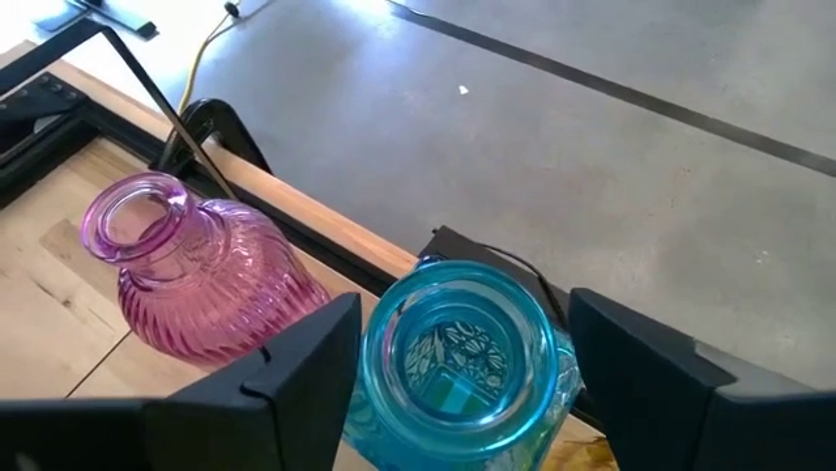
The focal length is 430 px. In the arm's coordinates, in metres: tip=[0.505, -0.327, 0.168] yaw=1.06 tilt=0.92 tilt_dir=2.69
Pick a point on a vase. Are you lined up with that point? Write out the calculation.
Vase: pixel (460, 347)
Where the gripper would land if lowered vertically: (467, 313)
Offset right in the picture: about -0.002 m
Offset up in the picture: about -0.007 m
Picture right, in the arm's axes = (cos(yaw), sin(yaw)) = (cos(1.06), sin(1.06)) = (0.489, 0.872)
Picture up, in the arm's axes = (-sin(yaw), cos(yaw)) = (-0.872, 0.489)
Move = offset right * picture right + offset up * picture up = -0.002 * (0.489, 0.872) + (-0.007) * (-0.872, 0.489) = (0.005, -0.005) m
Goal = tip + move = (0.505, -0.327) + (0.005, -0.005) = (0.510, -0.332) m
Distance to move = sqrt(0.005^2 + (-0.005)^2) = 0.007 m
Lined up (within 0.02 m)? 0.007 < 0.02, so yes
